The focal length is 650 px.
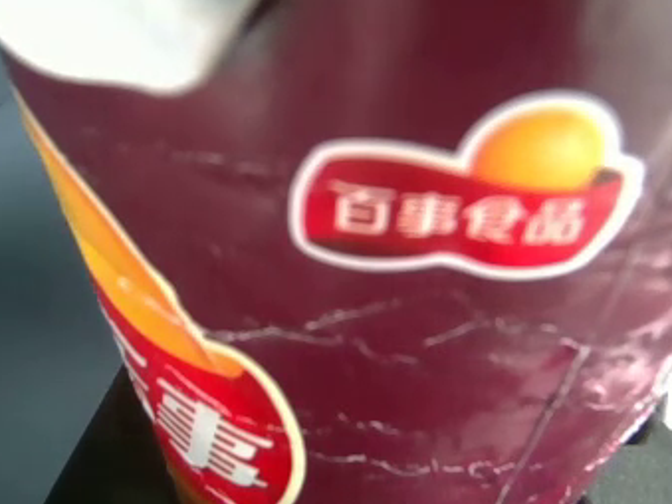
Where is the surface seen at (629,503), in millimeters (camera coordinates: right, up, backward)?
(33, -28, -73)

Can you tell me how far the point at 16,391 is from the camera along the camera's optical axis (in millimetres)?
240

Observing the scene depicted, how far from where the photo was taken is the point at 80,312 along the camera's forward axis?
267 millimetres

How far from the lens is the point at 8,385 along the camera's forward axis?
240 millimetres

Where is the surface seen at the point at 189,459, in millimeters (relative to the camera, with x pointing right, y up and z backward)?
(-14, -20, -61)

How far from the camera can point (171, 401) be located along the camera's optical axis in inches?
2.20

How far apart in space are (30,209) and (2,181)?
0.91 inches

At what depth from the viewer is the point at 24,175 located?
1.011ft

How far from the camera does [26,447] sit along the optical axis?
22.8cm

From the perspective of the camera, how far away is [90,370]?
0.25 metres

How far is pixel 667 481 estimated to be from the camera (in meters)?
0.08

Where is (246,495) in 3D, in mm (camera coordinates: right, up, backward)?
(-9, -23, -61)

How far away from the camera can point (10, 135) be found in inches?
12.68
